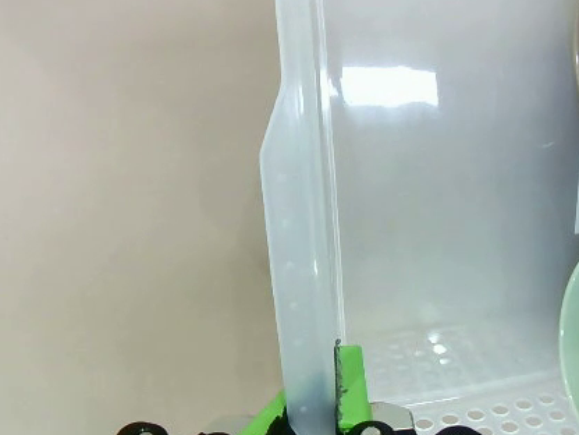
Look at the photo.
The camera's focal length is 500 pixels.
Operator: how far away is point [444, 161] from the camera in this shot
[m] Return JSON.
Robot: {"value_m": 0.219}
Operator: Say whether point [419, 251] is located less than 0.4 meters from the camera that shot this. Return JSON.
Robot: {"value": true}
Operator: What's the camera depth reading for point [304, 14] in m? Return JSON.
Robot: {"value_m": 0.109}
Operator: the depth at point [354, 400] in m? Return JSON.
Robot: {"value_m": 0.114}
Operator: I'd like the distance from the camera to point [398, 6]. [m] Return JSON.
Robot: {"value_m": 0.197}
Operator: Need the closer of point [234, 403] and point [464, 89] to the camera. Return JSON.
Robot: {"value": "point [464, 89]"}
